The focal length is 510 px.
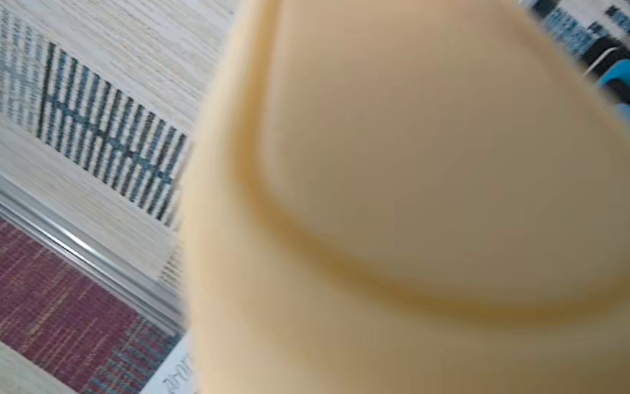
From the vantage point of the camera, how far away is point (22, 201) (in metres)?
0.754

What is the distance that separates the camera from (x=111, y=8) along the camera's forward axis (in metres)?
0.505

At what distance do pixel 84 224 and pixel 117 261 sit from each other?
0.070 meters

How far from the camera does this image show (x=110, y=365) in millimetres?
731

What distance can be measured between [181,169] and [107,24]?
16.9 cm

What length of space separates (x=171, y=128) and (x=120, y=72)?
0.243ft

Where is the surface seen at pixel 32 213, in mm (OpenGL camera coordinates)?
(-408, -22, -755)

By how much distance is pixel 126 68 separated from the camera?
543 mm

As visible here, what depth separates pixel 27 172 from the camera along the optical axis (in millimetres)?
720

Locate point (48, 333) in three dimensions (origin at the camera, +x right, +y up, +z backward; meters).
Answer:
(-0.363, -0.174, -0.712)

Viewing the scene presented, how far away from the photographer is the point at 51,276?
75.2 centimetres

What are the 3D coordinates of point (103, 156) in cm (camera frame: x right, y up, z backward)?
(-26.1, 4.8, -64.2)

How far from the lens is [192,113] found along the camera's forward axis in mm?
550

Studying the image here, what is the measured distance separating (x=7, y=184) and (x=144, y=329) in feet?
0.906

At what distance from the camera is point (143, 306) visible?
78.6cm

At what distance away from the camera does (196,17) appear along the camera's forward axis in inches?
18.94
